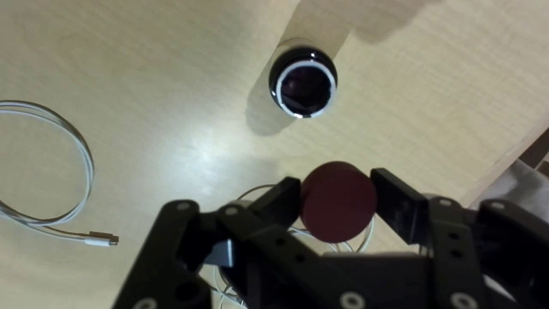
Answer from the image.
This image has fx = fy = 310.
- Range to the pale wood-grained counter @ (171, 81)?
Options: 56.3 cm | 28.0 cm
- 28.0 cm
- Which is farther out, the small dark open-mouthed bottle @ (303, 83) or the dark reddish-brown round lid @ (337, 202)?
Options: the small dark open-mouthed bottle | the dark reddish-brown round lid
- the small dark open-mouthed bottle
- width check, the dark reddish-brown round lid @ (337, 202) vs 2 cm: is it wider
Options: Yes | No
- Yes
